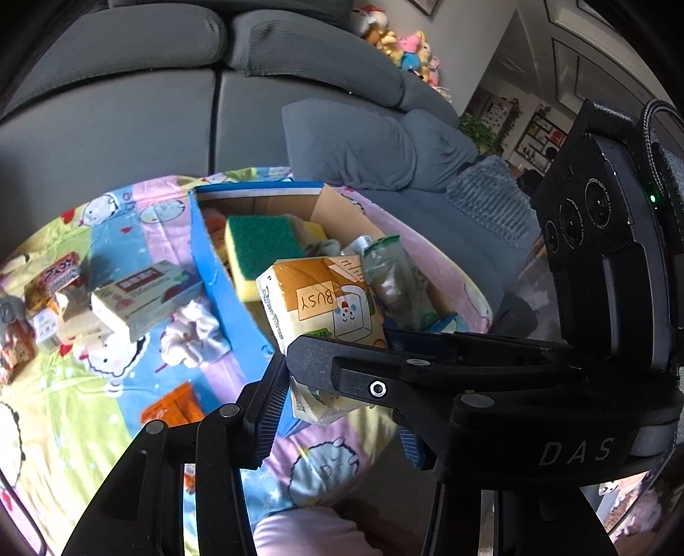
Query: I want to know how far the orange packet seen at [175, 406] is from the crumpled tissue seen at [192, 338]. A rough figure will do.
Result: 9 cm
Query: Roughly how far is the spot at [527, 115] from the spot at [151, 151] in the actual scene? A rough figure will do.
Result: 490 cm
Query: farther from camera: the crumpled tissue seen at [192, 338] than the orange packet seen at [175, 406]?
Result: yes
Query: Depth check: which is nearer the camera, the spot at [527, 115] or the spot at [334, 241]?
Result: the spot at [334, 241]
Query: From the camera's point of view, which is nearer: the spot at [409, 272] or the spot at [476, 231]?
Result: the spot at [409, 272]
